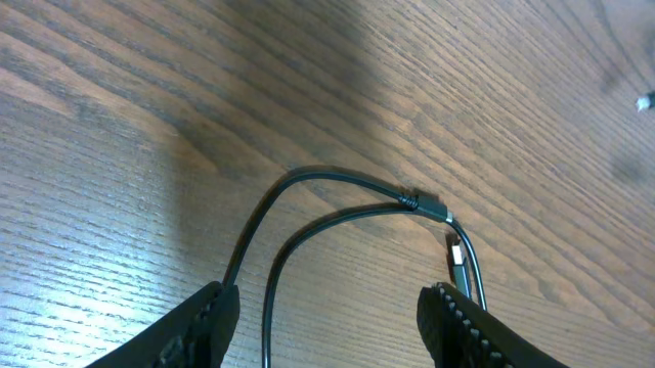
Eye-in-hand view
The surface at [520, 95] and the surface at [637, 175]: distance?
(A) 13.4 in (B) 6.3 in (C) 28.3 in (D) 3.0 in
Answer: B
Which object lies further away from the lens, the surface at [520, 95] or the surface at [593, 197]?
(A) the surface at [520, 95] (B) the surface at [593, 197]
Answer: B
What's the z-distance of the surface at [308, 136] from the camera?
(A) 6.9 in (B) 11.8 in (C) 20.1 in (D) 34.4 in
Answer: A
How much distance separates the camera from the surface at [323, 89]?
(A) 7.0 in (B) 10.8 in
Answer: A
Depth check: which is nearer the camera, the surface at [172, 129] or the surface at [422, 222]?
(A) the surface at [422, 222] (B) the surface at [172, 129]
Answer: B
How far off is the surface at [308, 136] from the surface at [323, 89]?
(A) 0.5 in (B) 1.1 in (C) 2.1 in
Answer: B
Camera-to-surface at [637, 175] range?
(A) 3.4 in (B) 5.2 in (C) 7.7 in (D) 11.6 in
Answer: D
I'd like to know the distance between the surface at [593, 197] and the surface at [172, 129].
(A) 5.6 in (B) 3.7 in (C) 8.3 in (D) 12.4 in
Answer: D
